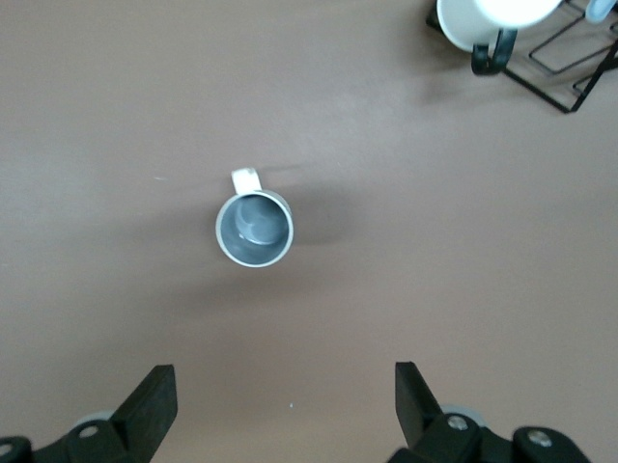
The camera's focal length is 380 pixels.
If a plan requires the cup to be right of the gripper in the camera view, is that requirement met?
No.

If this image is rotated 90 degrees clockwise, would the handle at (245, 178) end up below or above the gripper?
Above.

